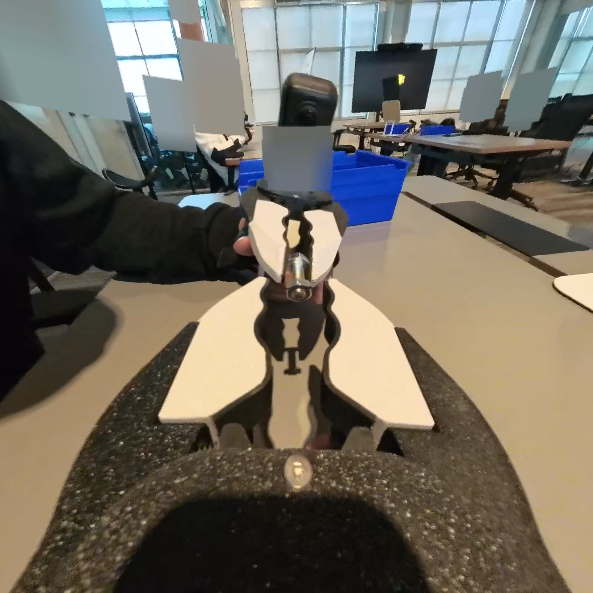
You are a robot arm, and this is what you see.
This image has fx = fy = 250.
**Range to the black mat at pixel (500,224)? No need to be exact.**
About 44 cm.

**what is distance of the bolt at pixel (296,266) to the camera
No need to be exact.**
About 15 cm.

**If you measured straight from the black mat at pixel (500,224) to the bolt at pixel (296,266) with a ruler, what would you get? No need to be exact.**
About 48 cm.

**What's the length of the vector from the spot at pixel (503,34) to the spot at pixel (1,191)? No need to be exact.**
About 827 cm.

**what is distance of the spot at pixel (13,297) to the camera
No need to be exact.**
About 25 cm.

